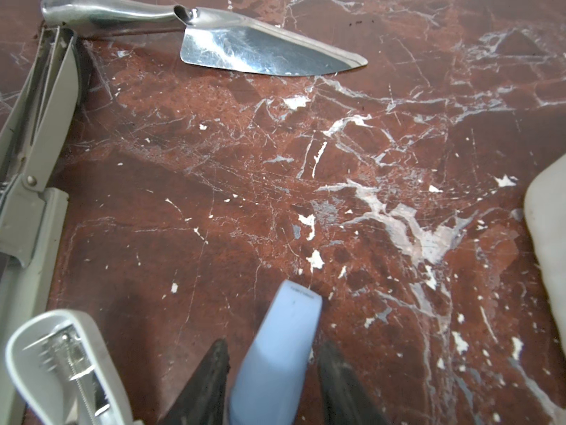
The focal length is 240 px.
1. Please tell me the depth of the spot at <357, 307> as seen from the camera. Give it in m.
It's 0.134 meters away.
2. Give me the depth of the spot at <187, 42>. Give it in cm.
Roughly 20.0 centimeters.
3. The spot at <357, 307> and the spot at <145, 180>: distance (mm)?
I'd say 156 millimeters.
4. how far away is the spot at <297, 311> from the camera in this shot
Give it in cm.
The camera is 10.3 centimeters from the spot at <297, 311>.
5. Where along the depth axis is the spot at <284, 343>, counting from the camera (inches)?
Approximately 3.7 inches.
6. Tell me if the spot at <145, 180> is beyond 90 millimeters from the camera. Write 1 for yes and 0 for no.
1
